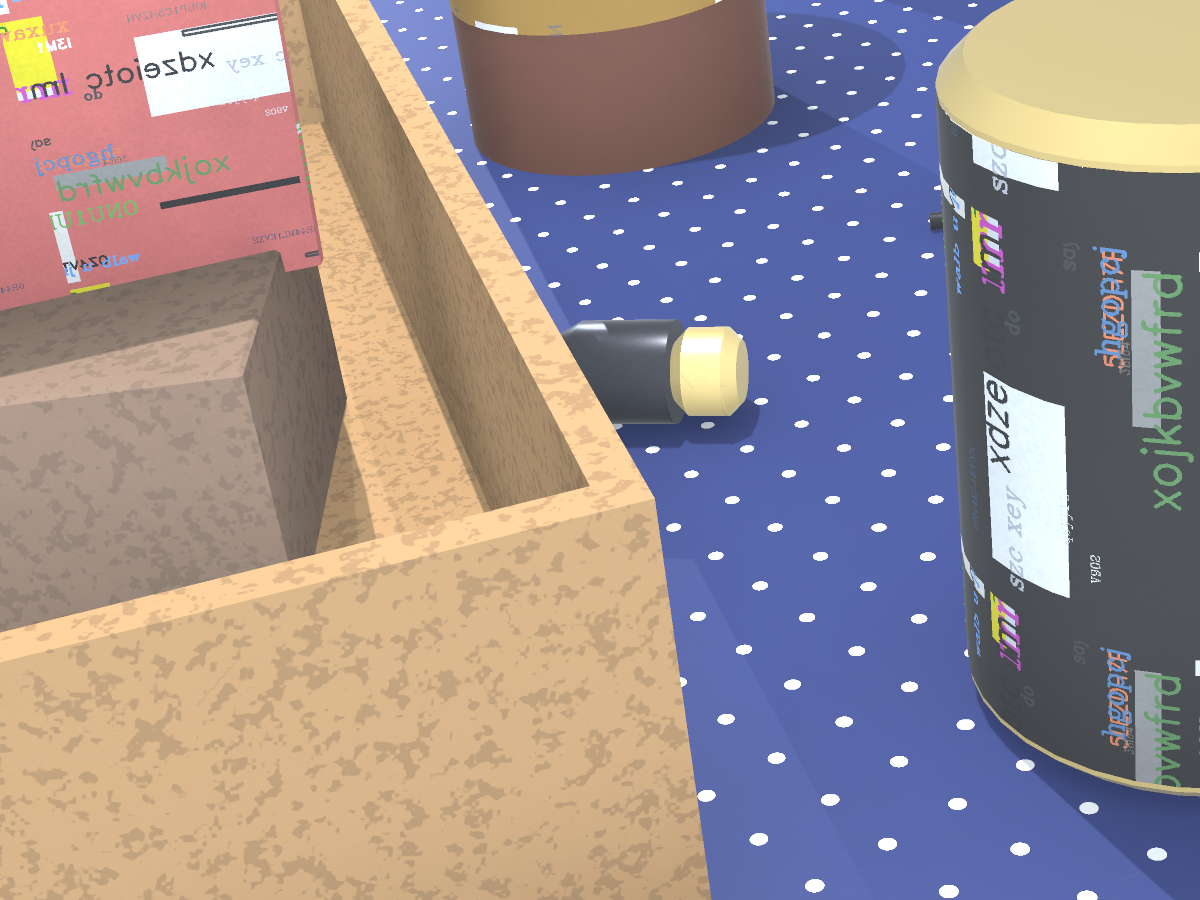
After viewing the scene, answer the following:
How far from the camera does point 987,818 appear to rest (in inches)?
12.72

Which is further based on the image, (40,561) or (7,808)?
(40,561)

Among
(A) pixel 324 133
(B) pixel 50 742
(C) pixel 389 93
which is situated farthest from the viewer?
(A) pixel 324 133

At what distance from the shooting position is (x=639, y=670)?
285 mm

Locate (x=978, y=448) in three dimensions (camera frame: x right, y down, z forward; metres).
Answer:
(0.057, 0.000, 0.315)

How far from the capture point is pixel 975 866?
31.4 centimetres

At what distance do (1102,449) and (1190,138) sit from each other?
4.7 centimetres

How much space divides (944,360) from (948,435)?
3.2 centimetres

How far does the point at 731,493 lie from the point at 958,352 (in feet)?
0.357

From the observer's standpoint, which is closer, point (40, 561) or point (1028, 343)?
point (1028, 343)

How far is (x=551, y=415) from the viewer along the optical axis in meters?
0.298

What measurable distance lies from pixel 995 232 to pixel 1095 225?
0.058 feet

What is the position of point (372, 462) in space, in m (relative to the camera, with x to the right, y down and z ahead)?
(-0.048, 0.003, 0.441)

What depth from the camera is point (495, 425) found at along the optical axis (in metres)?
0.372

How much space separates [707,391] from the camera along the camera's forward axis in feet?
1.413

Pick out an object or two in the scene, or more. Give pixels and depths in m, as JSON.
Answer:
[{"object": "plug", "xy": [660, 368], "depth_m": 0.430}]

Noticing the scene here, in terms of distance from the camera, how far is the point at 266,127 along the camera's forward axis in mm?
395

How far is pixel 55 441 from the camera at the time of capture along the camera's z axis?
0.372 meters
